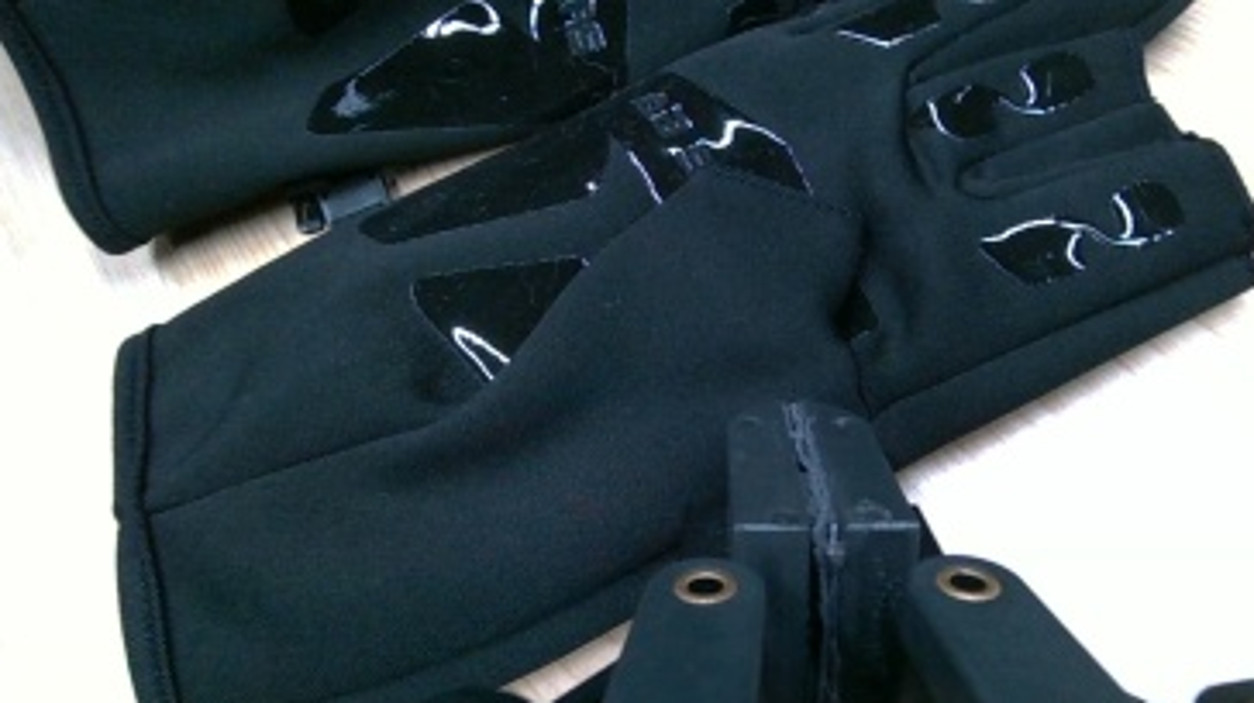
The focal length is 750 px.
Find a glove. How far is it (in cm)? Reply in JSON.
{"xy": [422, 418], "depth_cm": 11.3}
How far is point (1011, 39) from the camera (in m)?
0.148
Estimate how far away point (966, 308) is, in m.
0.114
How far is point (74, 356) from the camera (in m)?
0.147
